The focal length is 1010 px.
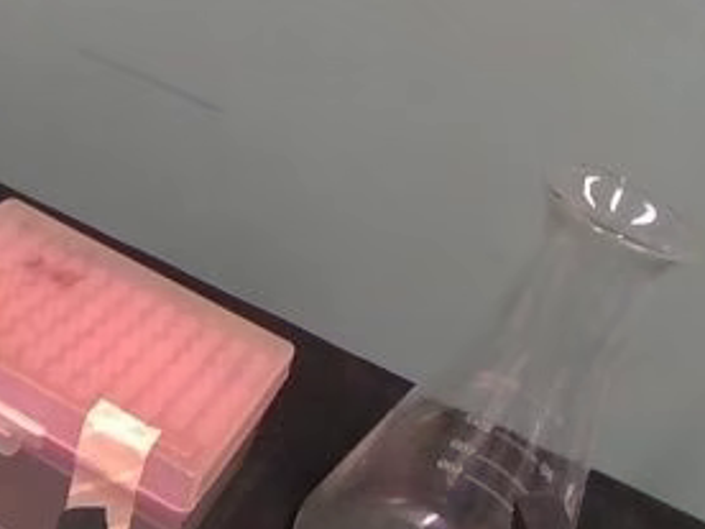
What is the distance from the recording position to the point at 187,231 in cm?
74.5

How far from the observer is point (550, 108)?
2.124 feet

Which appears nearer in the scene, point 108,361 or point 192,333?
point 108,361

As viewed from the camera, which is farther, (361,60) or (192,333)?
(361,60)

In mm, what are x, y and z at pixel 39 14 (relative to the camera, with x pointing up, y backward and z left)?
(182, -704, 228)

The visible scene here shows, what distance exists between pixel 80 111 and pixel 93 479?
1.656ft

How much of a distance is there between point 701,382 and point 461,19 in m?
0.287

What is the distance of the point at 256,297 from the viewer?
2.473ft

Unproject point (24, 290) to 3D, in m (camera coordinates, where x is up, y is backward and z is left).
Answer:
(-0.008, -0.309, 0.103)

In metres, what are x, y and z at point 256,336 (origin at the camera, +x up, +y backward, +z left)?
(-0.023, -0.333, 0.032)

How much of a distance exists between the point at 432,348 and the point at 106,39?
322mm

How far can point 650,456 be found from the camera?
0.725 m

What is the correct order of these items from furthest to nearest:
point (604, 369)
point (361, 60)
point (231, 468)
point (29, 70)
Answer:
1. point (29, 70)
2. point (361, 60)
3. point (231, 468)
4. point (604, 369)

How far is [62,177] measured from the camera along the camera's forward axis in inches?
29.67

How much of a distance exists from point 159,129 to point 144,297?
0.409 meters

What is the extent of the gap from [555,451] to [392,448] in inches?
1.85

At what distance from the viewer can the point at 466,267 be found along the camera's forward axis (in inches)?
27.69

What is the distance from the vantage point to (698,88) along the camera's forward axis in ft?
2.041

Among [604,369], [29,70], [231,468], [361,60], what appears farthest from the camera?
[29,70]

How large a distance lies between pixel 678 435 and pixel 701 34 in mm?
272

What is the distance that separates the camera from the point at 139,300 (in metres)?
0.327

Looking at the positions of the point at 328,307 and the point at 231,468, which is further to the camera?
the point at 328,307

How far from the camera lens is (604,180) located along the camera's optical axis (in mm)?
285
